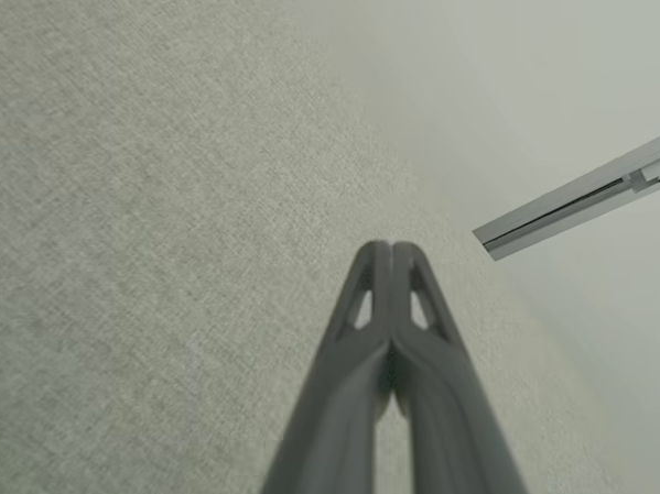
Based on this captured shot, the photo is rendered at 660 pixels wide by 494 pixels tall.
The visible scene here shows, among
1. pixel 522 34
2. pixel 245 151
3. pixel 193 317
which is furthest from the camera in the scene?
pixel 522 34

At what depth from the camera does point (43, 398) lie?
0.490ft

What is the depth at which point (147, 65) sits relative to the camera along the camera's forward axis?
23.0 cm

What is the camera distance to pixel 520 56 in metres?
0.630

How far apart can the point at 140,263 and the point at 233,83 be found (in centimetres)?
12.1

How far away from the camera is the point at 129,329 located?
173mm

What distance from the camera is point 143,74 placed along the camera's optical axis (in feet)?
0.744

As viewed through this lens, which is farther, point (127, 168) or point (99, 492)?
point (127, 168)

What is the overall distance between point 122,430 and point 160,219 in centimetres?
7.2

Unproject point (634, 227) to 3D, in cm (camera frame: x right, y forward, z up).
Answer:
(42.8, 71.0, 2.7)

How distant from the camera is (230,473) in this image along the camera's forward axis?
0.578 ft

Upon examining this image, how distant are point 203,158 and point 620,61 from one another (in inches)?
22.60

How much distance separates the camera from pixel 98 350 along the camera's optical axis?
16.4cm

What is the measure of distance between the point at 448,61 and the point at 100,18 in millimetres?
519

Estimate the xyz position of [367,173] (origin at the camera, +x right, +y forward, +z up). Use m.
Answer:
(0.024, 0.334, 0.046)

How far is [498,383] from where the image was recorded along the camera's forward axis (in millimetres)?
328

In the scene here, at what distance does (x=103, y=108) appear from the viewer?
204 mm

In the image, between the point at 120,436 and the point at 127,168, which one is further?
the point at 127,168

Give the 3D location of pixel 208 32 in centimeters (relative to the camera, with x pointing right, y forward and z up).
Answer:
(-5.9, 27.6, 10.8)

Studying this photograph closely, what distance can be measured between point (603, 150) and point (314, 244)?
56.3 centimetres

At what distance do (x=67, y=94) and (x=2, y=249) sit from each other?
0.065 m

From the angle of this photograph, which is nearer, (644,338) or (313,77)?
(313,77)

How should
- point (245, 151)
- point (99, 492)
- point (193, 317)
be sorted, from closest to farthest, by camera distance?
point (99, 492)
point (193, 317)
point (245, 151)
